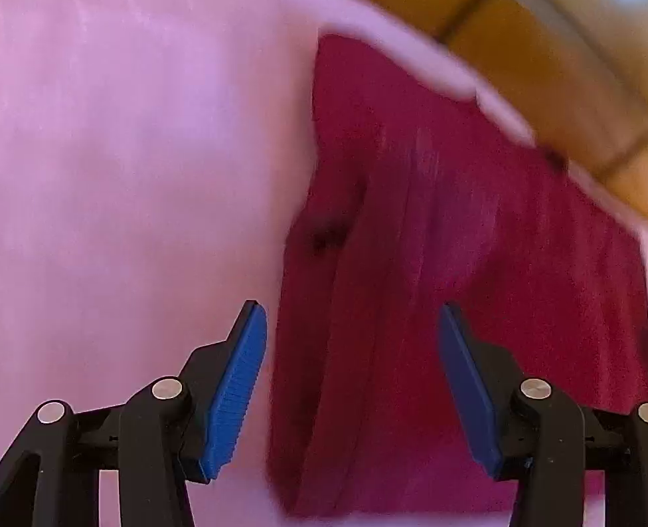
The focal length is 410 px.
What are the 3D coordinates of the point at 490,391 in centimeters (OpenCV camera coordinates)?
(3.6, 2.9, 8.2)

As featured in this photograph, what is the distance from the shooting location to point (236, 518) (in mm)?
132

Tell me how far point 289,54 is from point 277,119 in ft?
0.225

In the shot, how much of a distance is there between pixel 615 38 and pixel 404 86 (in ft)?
1.107

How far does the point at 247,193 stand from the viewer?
0.653ft

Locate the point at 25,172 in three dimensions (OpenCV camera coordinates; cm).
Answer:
(-13.3, -3.4, 14.1)

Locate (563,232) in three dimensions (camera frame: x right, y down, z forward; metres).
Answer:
(0.188, -0.020, 0.281)

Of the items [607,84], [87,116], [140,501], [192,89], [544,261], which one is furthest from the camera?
[607,84]

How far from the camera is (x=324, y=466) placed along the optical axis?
0.141 meters

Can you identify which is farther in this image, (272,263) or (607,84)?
(607,84)

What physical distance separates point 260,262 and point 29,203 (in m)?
0.110

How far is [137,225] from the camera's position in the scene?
16.3 centimetres

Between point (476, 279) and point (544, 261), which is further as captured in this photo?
point (544, 261)

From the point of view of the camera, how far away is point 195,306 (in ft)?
0.537

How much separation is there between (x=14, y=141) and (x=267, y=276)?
138mm

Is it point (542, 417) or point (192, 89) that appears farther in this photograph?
point (192, 89)

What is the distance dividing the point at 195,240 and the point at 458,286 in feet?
0.431

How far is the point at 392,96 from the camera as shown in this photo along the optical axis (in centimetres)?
24.4

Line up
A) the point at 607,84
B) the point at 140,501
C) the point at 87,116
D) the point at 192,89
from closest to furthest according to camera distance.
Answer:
the point at 140,501, the point at 87,116, the point at 192,89, the point at 607,84

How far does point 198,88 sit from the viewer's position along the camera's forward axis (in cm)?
20.7

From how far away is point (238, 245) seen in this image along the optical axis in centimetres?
18.5

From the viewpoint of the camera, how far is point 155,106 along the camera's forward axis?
0.188m

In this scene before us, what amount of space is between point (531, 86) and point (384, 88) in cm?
30.6
